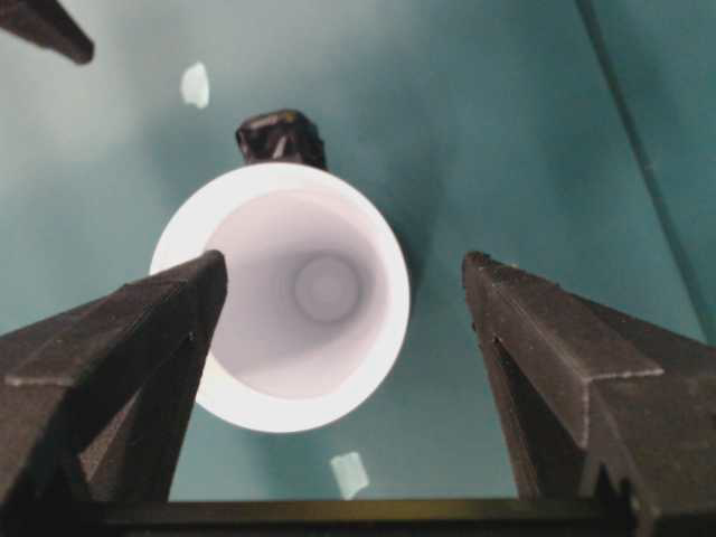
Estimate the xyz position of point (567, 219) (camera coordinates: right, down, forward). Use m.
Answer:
(0.085, -0.023, 0.289)

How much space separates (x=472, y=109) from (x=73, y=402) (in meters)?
0.240

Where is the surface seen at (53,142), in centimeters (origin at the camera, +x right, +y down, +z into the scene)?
(-13.3, -6.0, 32.1)

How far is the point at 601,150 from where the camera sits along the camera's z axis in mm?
286

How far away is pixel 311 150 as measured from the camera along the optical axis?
0.255 meters

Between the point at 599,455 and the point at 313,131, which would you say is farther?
the point at 313,131

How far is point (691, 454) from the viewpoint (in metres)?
0.073

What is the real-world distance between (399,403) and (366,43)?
0.149 m

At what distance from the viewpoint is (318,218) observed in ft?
0.863

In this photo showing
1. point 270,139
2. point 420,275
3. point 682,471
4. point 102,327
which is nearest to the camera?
point 682,471

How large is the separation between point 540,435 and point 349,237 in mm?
162

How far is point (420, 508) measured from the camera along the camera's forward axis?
76 mm

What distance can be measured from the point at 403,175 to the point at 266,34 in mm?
82

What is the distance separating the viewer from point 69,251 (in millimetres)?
321

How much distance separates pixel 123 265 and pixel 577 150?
0.645ft

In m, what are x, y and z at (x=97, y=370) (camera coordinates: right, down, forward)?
(-0.031, 0.011, 0.089)

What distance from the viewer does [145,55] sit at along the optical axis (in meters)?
0.312

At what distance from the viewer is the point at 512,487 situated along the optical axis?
295 mm

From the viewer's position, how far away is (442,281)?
297 millimetres

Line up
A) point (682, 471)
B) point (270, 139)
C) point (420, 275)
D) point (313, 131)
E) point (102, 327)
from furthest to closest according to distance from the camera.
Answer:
point (420, 275)
point (313, 131)
point (270, 139)
point (102, 327)
point (682, 471)

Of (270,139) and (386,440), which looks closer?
(270,139)

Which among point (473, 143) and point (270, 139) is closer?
point (270, 139)
